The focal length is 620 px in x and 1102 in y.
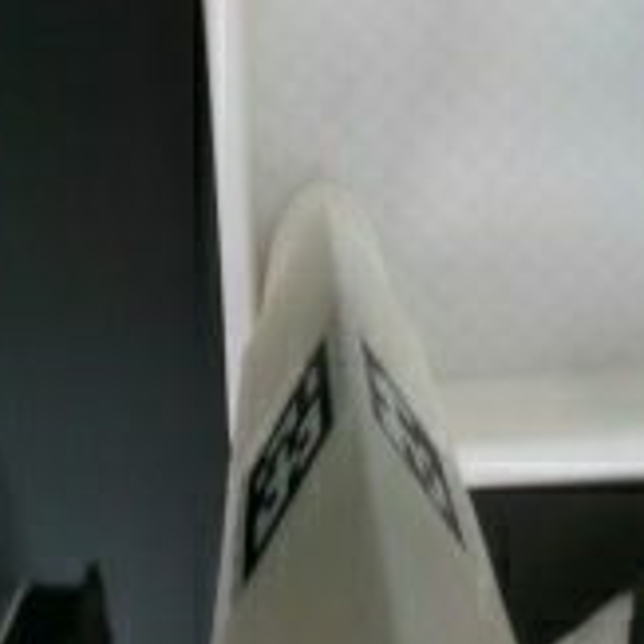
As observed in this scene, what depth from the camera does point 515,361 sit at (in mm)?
188

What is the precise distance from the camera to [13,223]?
176 mm

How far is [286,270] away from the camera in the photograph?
15.7cm

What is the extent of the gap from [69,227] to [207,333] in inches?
1.65

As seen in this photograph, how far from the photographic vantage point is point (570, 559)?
204 millimetres

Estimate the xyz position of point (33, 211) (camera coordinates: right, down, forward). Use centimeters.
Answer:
(-8.1, -1.8, 17.6)

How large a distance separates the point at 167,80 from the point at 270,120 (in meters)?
0.029

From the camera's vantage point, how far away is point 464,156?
17.6 cm

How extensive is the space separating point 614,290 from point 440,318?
52 millimetres

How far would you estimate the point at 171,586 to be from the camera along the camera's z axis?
20.1 centimetres

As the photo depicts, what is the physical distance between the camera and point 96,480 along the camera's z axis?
19.3 cm

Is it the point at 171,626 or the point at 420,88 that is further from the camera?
the point at 171,626

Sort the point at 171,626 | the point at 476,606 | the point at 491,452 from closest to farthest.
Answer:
the point at 476,606 < the point at 491,452 < the point at 171,626

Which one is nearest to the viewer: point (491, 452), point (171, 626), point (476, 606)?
point (476, 606)

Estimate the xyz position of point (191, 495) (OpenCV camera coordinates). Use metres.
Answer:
(-0.040, 0.030, 0.195)

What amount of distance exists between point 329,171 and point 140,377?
6.6cm

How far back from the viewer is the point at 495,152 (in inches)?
6.93

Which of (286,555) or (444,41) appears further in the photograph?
(444,41)

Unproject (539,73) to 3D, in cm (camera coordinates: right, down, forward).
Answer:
(6.0, -3.9, 17.2)

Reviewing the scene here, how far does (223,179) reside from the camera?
148 mm

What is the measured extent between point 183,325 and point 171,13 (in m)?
0.050

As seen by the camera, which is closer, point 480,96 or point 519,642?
point 480,96

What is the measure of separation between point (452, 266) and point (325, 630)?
12.2 cm
